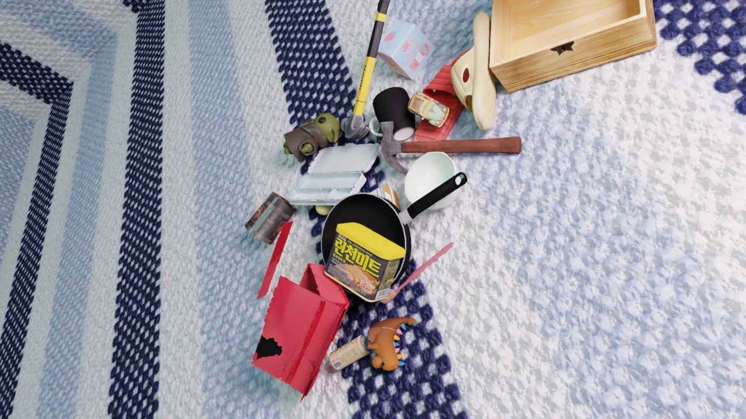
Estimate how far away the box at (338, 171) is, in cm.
125.6
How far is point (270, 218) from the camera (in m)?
1.29
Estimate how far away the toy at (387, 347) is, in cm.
98.2
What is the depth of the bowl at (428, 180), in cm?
104.9
